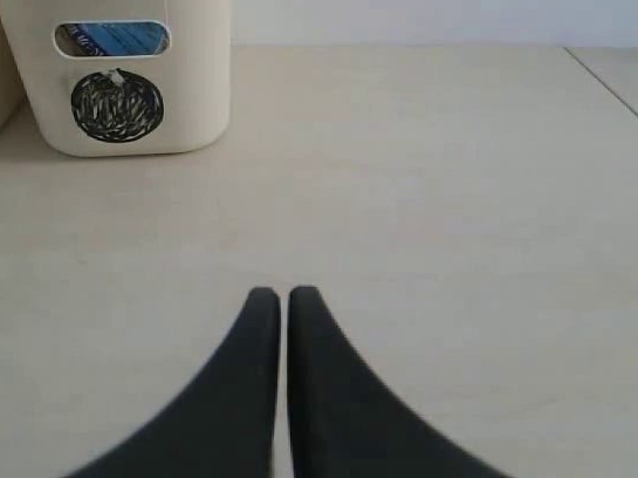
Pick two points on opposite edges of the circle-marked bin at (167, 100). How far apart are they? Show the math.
Real span ≈ 15.6 cm
Edges: (8, 35), (230, 35)
Span in pixels = 230 − 8 = 222 px
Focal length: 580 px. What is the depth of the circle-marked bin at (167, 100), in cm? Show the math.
Depth = focal length × real span / span in pixels = 580 × 15.6 / 222 = 40.8 cm
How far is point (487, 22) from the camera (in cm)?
65.1
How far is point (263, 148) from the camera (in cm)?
49.0
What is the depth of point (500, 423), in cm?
28.8
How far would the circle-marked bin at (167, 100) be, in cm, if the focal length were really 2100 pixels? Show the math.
Depth = focal length × real span / span in pixels = 2100 × 15.6 / 222 = 147.6 cm
